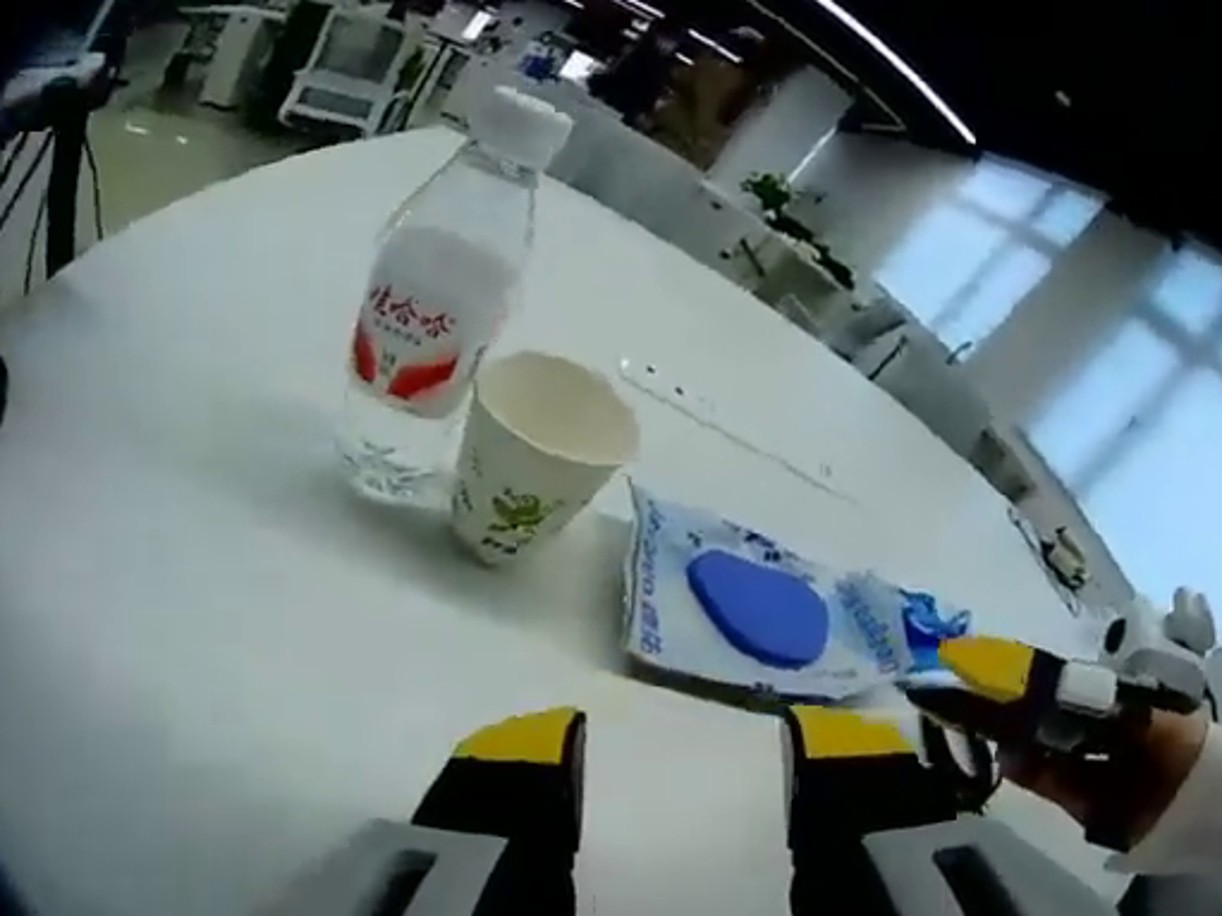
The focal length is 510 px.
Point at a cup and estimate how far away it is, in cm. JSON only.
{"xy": [560, 460], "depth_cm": 17.7}
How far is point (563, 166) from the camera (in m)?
0.840
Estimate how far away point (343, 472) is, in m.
0.199
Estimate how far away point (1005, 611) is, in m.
0.646
